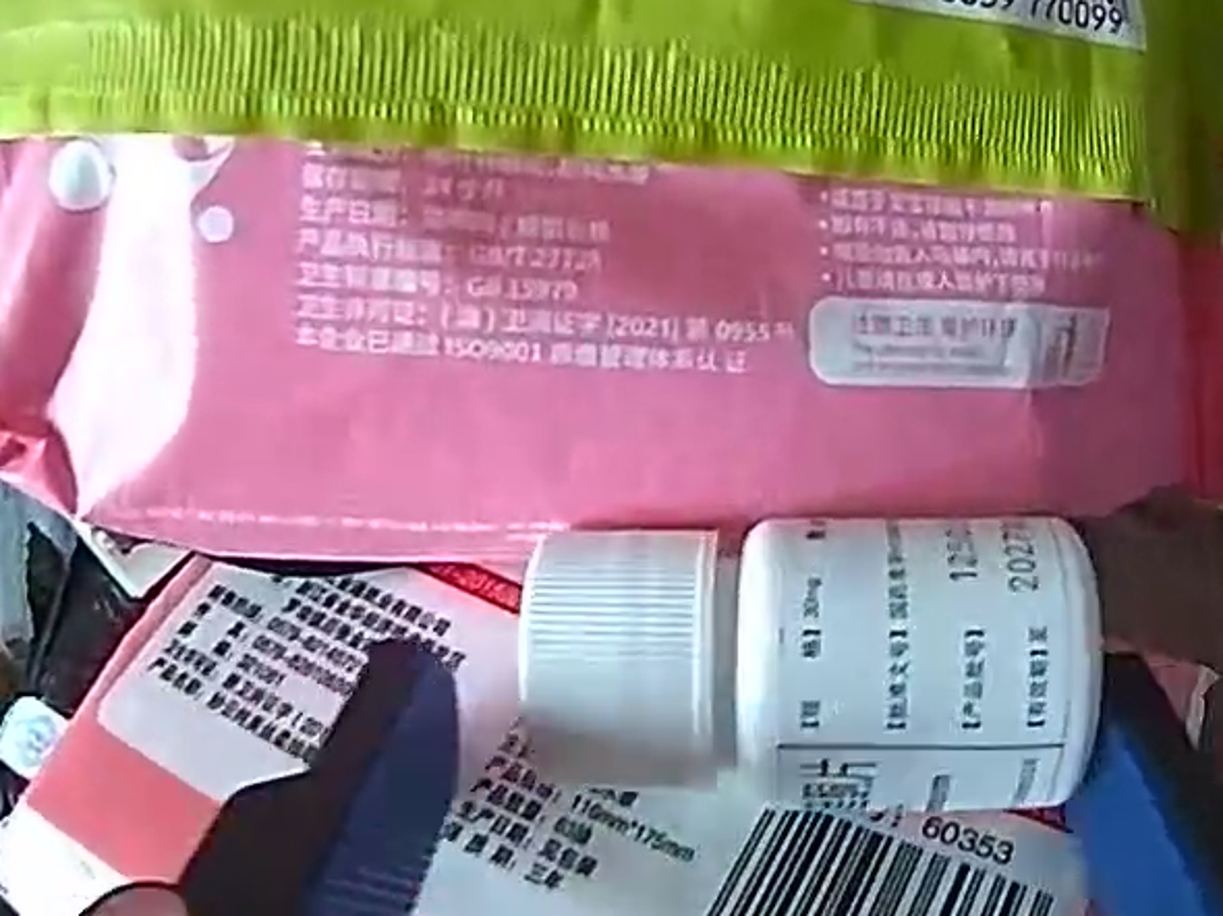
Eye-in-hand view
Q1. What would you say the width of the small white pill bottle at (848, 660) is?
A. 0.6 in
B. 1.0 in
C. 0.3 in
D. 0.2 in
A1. B

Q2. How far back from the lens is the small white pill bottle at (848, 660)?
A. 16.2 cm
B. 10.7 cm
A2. B

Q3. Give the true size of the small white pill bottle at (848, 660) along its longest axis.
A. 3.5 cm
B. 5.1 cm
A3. B

